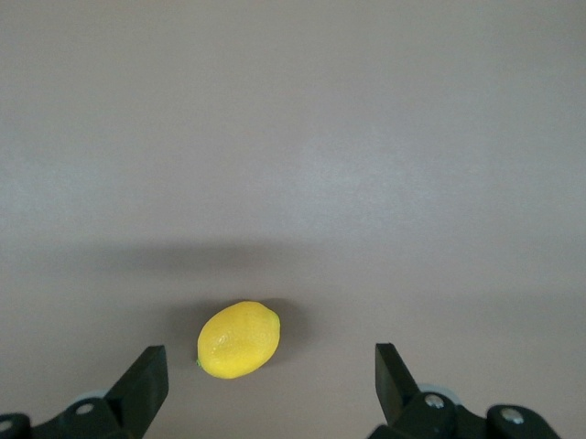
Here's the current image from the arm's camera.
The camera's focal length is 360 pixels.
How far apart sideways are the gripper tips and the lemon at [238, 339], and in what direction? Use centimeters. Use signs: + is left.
+3.9

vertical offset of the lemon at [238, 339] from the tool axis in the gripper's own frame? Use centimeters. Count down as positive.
+6.6

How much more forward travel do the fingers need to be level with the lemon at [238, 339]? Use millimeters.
151

